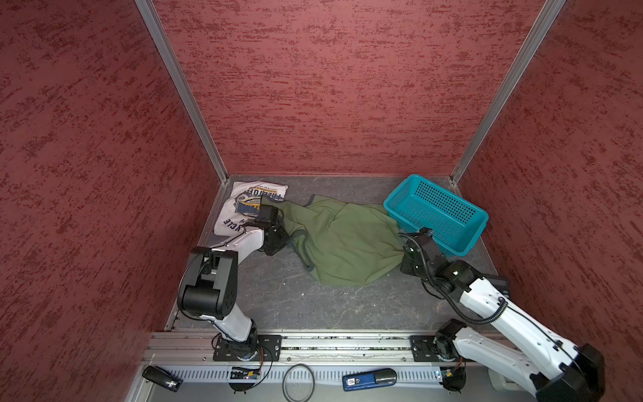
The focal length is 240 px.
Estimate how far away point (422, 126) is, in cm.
105.2
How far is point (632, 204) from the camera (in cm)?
54.4
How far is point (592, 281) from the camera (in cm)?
62.3
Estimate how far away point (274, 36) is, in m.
0.784
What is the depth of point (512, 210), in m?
0.897
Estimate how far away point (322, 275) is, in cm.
90.5
